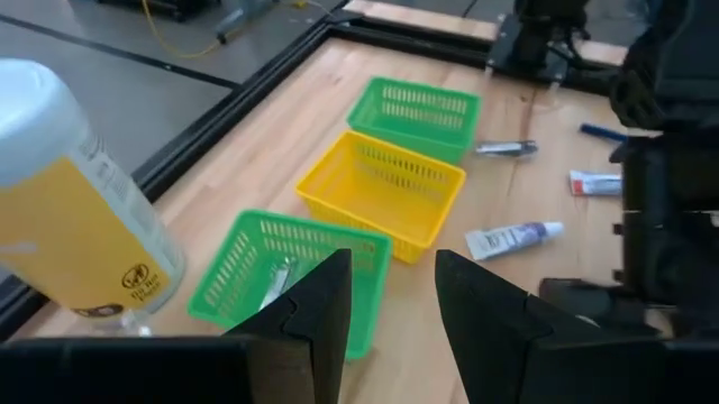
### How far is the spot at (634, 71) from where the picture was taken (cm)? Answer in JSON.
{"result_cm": 27.8}

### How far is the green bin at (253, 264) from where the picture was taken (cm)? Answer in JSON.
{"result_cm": 37.2}

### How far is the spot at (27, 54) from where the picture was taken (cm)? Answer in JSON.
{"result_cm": 232.0}

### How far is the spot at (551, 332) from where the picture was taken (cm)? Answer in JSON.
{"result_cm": 5.9}

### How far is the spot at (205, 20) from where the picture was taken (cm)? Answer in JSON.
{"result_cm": 264.8}

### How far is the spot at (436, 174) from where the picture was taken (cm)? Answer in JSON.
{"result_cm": 40.6}

